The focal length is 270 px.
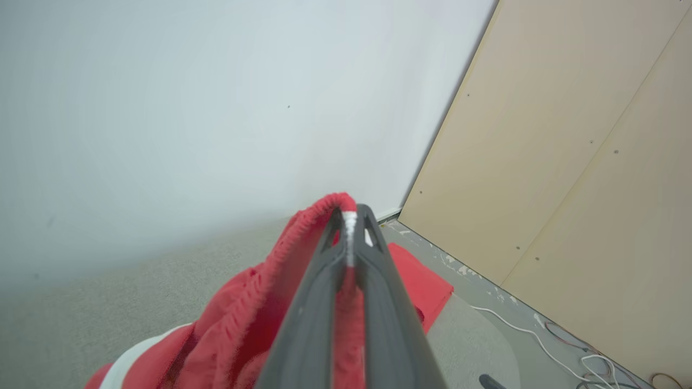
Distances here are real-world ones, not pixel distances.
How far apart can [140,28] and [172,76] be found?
0.069 m

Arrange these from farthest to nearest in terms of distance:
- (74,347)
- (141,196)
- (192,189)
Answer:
1. (192,189)
2. (141,196)
3. (74,347)

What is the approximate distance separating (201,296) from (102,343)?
114 millimetres

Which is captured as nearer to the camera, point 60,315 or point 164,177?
point 60,315

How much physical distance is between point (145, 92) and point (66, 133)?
11.6 centimetres

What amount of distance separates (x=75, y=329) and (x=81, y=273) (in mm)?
226

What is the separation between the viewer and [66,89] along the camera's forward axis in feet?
1.038

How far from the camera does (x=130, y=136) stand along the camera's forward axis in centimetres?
39.6

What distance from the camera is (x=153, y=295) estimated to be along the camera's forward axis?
0.338m

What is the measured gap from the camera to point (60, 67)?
0.993ft

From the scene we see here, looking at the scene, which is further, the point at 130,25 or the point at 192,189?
the point at 192,189

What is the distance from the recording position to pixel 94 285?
317mm

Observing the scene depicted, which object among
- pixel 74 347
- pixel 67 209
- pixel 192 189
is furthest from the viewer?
pixel 192 189

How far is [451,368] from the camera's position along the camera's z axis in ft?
1.387

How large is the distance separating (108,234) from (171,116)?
230 millimetres

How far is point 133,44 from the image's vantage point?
0.347 meters

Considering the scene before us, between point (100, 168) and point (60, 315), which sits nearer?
point (60, 315)

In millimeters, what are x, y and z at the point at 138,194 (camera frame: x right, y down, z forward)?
(-361, -20, 443)

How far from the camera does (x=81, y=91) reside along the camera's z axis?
32.9 centimetres

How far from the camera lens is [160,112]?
41.2 cm

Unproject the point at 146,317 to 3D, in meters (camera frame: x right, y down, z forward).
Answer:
(-0.240, 0.134, 0.305)

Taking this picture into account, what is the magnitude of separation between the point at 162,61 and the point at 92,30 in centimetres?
8.4

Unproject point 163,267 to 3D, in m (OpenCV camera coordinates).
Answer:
(-0.276, 0.092, 0.387)
